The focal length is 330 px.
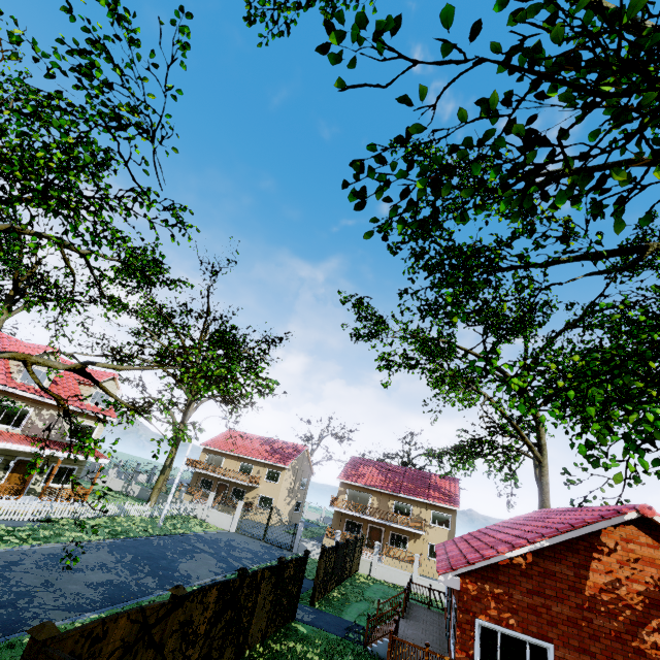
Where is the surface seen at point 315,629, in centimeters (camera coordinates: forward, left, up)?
(1379, 62, -1252)

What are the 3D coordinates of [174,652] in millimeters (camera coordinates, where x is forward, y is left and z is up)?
(7613, 3581, -7435)

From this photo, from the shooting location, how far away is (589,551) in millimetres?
9984

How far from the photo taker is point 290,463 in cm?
4200

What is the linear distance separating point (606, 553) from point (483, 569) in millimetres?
3599

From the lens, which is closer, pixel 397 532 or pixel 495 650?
pixel 495 650

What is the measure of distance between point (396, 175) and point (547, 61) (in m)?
1.86

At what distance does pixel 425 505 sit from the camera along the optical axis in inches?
1409

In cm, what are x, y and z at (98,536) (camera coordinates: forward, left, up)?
(1884, 1322, -1181)

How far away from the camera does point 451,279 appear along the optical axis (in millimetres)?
5062

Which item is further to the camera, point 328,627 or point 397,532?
point 397,532

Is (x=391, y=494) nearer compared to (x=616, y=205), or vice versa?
(x=616, y=205)

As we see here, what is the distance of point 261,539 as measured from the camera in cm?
3002

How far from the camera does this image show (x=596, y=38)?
1.76 m

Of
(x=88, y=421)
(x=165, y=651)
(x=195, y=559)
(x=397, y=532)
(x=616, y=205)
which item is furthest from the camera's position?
(x=397, y=532)

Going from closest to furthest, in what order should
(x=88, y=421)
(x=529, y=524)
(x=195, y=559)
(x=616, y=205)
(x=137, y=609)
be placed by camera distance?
(x=616, y=205)
(x=137, y=609)
(x=529, y=524)
(x=195, y=559)
(x=88, y=421)

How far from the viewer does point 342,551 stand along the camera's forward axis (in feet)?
69.8

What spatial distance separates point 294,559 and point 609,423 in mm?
13554

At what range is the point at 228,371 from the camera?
9.19 metres

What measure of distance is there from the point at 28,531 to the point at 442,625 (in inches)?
834

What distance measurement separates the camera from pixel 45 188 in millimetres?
5223

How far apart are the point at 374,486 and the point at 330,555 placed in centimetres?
1991

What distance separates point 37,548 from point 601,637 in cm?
2228
